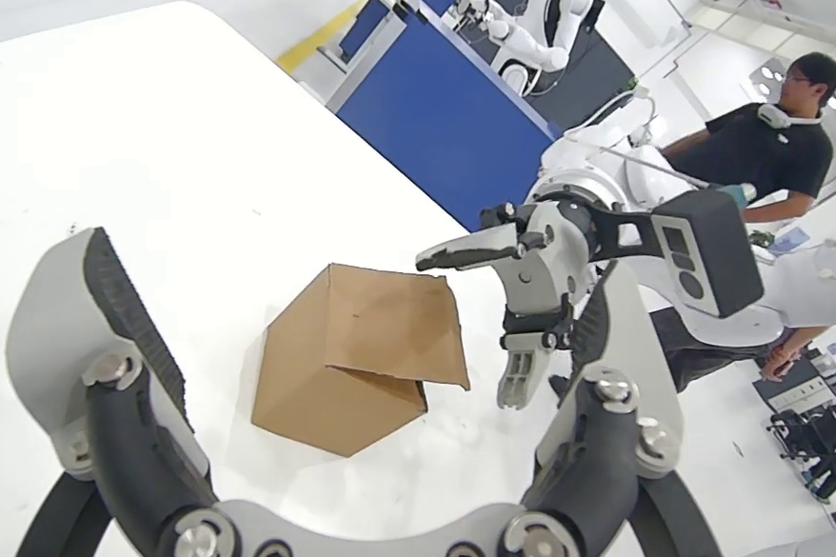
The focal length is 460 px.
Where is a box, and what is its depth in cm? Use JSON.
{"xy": [351, 351], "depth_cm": 25.9}
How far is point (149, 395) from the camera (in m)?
0.075
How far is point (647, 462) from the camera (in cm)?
7.5
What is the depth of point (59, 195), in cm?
29.5
